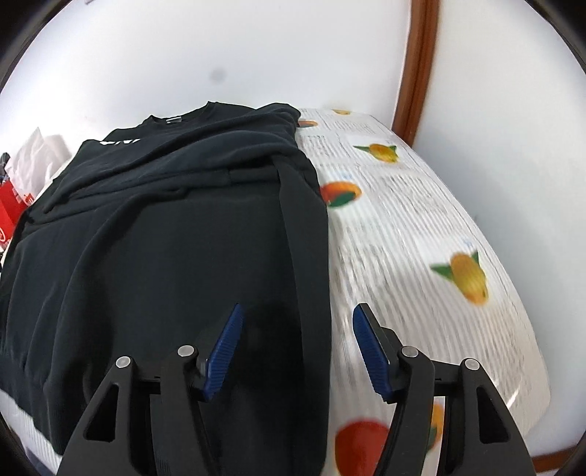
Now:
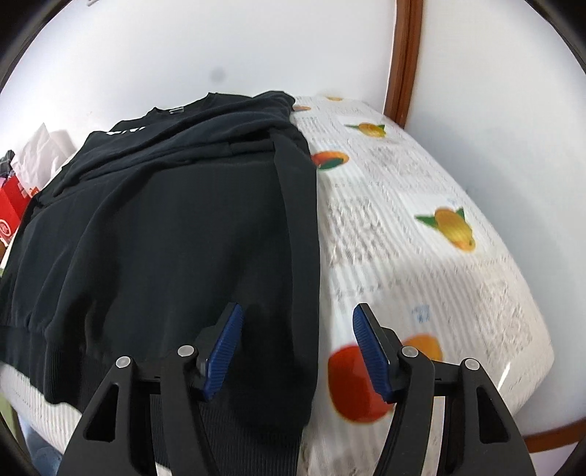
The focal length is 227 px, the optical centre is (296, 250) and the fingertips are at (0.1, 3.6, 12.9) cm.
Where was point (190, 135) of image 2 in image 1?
[187, 157]
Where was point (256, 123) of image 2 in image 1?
[258, 148]
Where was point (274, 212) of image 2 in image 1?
[279, 262]
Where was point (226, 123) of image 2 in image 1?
[226, 145]
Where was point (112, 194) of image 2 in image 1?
[100, 230]
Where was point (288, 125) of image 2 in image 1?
[294, 151]
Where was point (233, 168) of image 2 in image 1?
[232, 206]
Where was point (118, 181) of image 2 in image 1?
[106, 214]
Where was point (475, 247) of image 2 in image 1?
[488, 298]
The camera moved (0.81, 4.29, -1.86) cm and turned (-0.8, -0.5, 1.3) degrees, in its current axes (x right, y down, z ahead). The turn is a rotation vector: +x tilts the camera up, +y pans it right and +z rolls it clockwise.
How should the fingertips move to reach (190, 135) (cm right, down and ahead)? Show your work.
In image 1: (187, 157)
Lens distortion: too large to triangulate
Depth ≈ 25.3 cm
Right of the camera ≈ -14.2 cm
Down from the camera ≈ -15.5 cm
From the fingertips = (right, down, depth) - fingertips = (-14.2, -15.5, 25.3) - (0.1, 3.6, 12.9) = (-14.3, -19.1, 12.4) cm
Is that point where the fingertips would close? no
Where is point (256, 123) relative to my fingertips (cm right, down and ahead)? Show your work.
In image 1: (258, 148)
Lens distortion: too large to triangulate
Depth ≈ 24.9 cm
Right of the camera ≈ -5.0 cm
Down from the camera ≈ -15.9 cm
From the fingertips = (right, down, depth) - fingertips = (-5.0, -15.9, 24.9) - (0.1, 3.6, 12.9) = (-5.1, -19.5, 12.0) cm
Is that point where the fingertips would close? no
